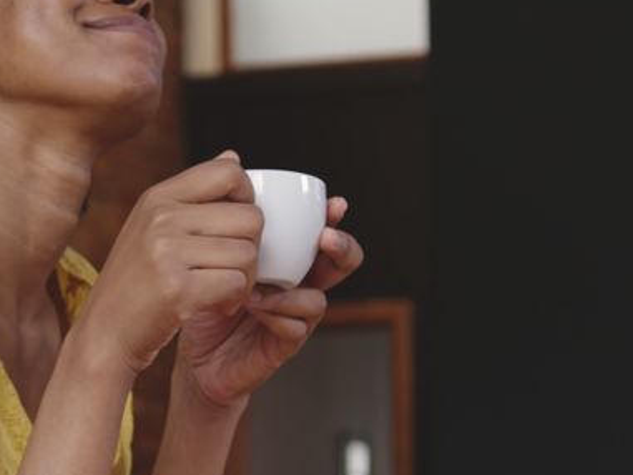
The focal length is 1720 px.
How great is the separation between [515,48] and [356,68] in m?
2.93

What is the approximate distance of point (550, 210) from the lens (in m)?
5.31

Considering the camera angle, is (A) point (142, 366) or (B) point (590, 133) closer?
(A) point (142, 366)

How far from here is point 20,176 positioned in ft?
4.06

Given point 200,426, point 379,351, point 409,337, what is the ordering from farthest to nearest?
1. point 379,351
2. point 409,337
3. point 200,426

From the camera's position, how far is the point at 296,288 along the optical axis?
1102 millimetres

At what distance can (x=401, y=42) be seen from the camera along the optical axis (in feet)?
28.0

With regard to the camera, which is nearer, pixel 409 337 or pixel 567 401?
pixel 567 401

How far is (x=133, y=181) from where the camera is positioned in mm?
7853

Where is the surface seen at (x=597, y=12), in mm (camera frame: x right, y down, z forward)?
(853, -684, 5329)

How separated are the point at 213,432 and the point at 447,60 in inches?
171

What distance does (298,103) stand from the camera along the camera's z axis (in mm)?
8457

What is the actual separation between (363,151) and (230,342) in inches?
280

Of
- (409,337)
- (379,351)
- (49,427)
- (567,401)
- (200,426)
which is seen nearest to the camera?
(49,427)

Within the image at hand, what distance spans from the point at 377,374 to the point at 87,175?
9.00 meters

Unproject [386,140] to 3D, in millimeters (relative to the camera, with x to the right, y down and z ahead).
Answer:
(329, -460, 8232)

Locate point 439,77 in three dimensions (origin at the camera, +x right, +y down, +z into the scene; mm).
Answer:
(385, -504, 5476)

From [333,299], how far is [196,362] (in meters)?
7.29

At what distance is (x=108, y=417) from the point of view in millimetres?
970

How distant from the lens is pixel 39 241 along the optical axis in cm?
127

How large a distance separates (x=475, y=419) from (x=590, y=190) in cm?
78

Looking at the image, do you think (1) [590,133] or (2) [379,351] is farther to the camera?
(2) [379,351]

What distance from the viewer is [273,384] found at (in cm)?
950
